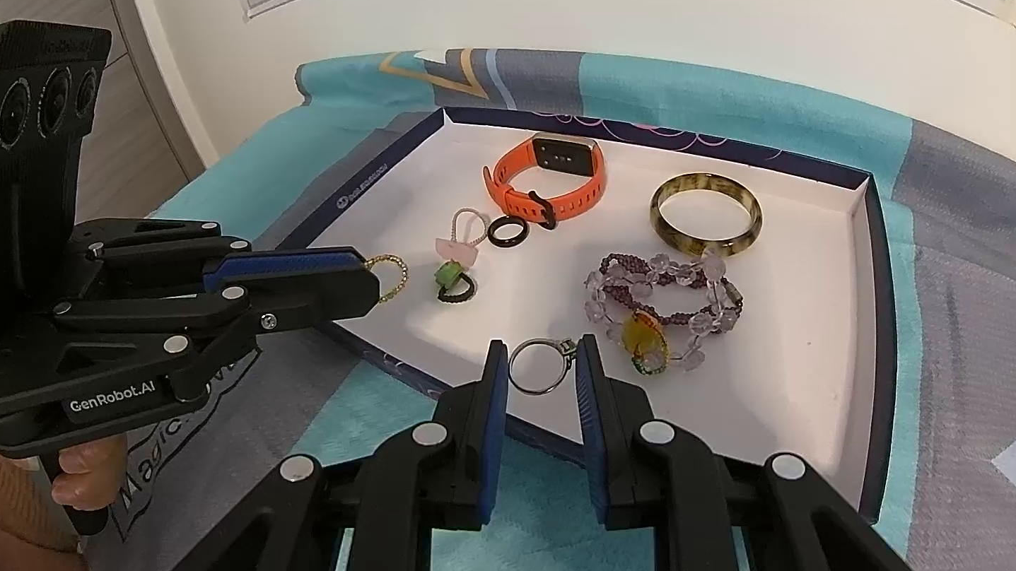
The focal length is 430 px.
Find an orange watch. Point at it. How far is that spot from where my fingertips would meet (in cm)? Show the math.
Where the fingertips would meet: at (543, 364), depth ≈ 12.9 cm
Orange watch: at (549, 151), depth ≈ 26.5 cm
Forward = object depth - fingertip depth = 26.5 - 12.9 = 13.6 cm
Right of the fingertips ≈ 0.5 cm
Down from the fingertips ≈ -9.5 cm
Straight-line distance = sqrt(forward^2 + right^2 + down^2) = sqrt(13.6^2 + 0.5^2 + (-9.5)^2) = 16.6 cm
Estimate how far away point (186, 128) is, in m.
1.006
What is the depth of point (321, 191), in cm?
30.7
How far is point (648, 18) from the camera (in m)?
0.281
